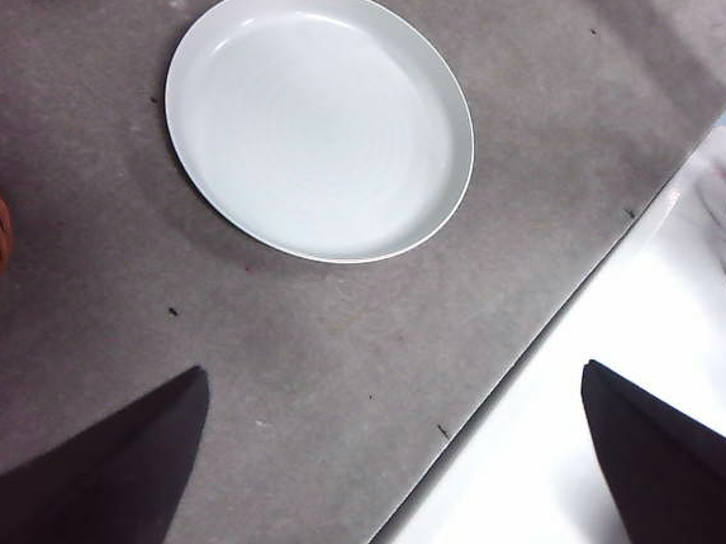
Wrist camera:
Before the grasp: does the pale grey plate fit within a 0.3 m grip aperture?
Yep
Need depth of the pale grey plate from the camera.
0.36 m
